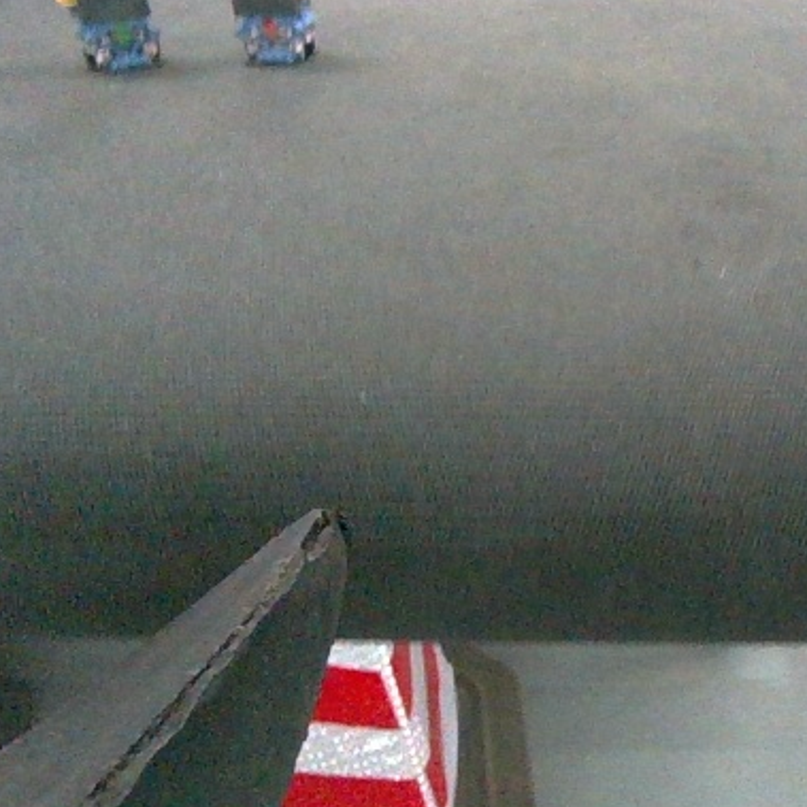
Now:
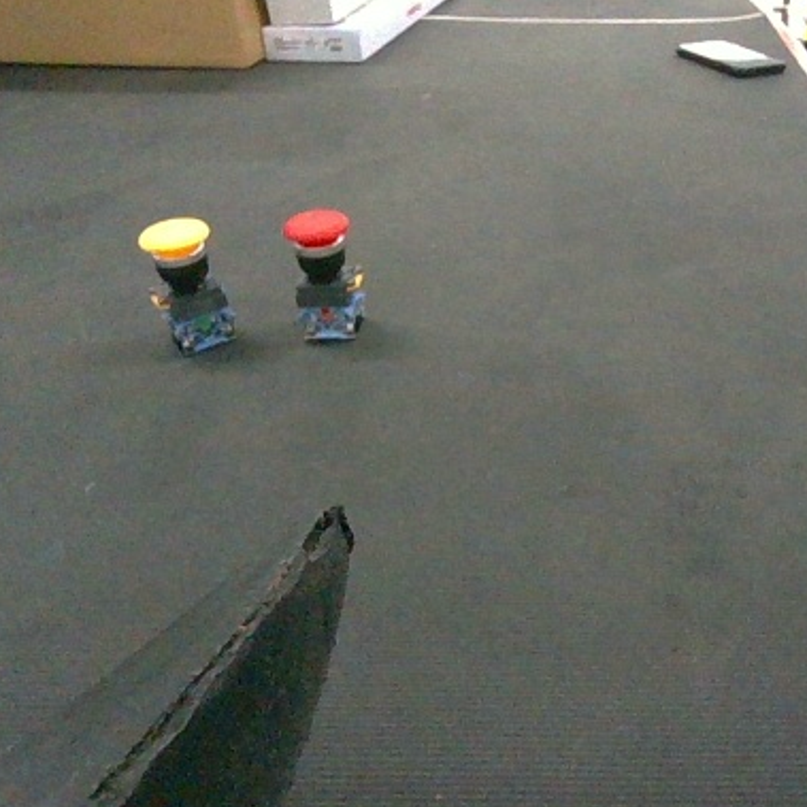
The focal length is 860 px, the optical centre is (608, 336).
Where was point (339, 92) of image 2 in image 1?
out of view
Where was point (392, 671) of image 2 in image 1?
[313, 279]
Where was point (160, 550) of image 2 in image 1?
[27, 193]
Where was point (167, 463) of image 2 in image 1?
[54, 136]
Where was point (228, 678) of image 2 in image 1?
on the gripper
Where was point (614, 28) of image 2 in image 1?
out of view
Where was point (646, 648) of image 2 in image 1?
[657, 260]
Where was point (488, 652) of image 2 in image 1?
[445, 264]
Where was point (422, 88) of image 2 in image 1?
out of view
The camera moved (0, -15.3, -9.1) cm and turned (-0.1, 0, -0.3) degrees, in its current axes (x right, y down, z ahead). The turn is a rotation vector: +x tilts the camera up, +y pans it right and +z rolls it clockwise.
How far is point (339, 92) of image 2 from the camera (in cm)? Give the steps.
In image 1: out of view, so can't triangulate
Depth by eye ≈ 107.1 cm
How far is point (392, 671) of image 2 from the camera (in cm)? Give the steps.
In image 1: (313, 279)
Lens distortion: small
Corrected for the turn = (313, 279) rotated by (0.1, 0, 0.3) degrees = (313, 276)
Shift in y = 276 − 671 = -395 px
Pixels from centre = 276 − 336 = -60 px
Depth = (focal length × move down − pixels from centre × move ahead) / shift = (860 × (-15.3) − (-60) × (-9.1)) / (-395) = (-13158 − 546) / (-395) = -13704 / (-395) = 34.7 cm
